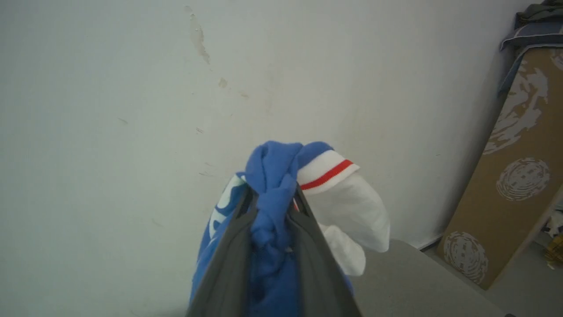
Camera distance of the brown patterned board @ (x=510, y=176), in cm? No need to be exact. Estimated at 80 centimeters.
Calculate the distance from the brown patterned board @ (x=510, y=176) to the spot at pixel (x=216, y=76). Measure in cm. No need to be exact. 110 centimeters or so.
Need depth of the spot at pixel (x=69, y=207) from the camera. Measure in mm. Looks like 381 millimeters.
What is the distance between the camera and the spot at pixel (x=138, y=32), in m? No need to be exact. Maybe 0.34 meters.
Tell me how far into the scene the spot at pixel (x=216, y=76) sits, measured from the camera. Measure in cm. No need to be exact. Looks like 41 centimeters.
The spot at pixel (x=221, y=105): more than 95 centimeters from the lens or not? no
